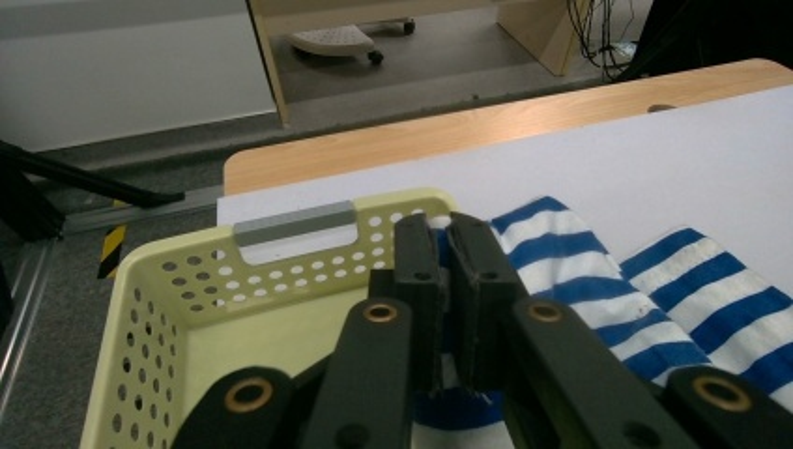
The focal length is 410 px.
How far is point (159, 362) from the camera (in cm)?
25.1
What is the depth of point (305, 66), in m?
1.770
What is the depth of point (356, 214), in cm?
27.4
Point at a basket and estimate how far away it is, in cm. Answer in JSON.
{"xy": [214, 313], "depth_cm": 29.6}
